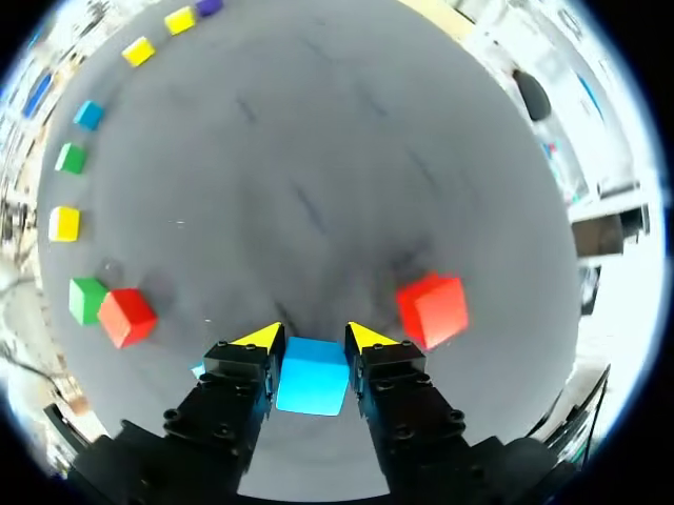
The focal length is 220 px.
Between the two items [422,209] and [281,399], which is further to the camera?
[422,209]

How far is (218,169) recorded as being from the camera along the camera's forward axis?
130 mm

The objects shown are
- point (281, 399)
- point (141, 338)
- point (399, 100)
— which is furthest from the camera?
point (399, 100)

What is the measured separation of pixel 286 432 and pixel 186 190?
0.187m

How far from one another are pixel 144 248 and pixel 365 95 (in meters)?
0.200

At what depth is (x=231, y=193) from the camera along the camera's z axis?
13.0 centimetres

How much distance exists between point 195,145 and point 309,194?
0.308 ft

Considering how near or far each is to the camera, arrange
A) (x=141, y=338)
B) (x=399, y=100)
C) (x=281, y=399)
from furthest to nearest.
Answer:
1. (x=399, y=100)
2. (x=141, y=338)
3. (x=281, y=399)

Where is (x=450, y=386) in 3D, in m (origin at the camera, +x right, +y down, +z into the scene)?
(0.099, 0.110, 0.126)

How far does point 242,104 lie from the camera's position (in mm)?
135

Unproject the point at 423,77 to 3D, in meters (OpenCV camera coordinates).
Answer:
(0.092, -0.153, 0.144)

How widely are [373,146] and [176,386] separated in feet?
0.748

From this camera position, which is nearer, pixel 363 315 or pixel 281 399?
pixel 281 399

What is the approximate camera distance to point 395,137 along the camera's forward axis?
13.7 cm

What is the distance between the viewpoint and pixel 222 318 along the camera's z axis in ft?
0.406

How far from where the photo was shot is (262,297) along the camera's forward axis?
0.126 m

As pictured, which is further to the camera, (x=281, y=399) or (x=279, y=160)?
(x=279, y=160)

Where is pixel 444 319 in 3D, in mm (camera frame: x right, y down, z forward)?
(64, 39, 100)

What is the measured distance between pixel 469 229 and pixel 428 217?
0.037 meters

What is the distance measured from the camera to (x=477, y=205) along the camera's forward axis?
137 millimetres

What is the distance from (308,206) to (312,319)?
67mm

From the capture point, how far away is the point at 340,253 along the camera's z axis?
0.130 metres

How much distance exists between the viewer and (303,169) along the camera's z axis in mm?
132
